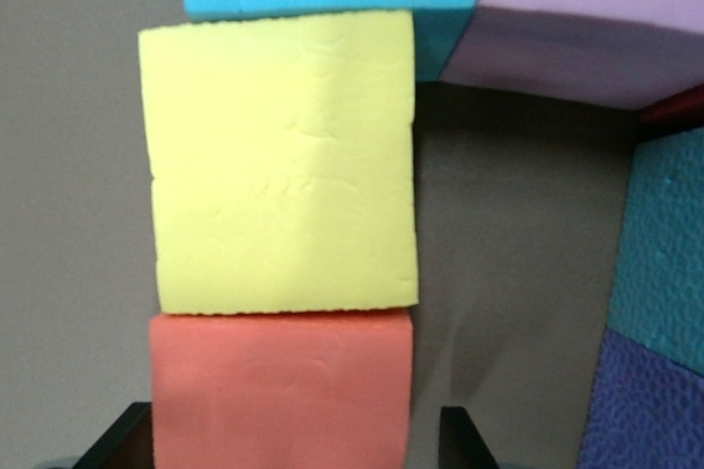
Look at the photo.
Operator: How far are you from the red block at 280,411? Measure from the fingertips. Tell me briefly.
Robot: The red block at 280,411 lies roughly 6.2 cm from the fingertips.
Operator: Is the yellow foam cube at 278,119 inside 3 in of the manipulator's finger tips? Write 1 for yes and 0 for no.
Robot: 0
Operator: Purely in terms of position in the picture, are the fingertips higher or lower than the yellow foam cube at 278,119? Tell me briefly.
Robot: The fingertips are lower in the picture.
